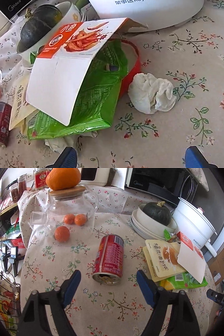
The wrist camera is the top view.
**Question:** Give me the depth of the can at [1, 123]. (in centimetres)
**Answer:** Around 24.4 centimetres.

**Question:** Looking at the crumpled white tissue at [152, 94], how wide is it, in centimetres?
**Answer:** Around 5.6 centimetres.

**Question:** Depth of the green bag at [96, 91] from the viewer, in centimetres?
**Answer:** Around 16.2 centimetres.

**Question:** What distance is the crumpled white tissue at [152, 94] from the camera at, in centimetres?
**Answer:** Around 17.0 centimetres.

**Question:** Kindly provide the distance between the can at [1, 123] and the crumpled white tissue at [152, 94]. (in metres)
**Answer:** Around 0.291 metres.

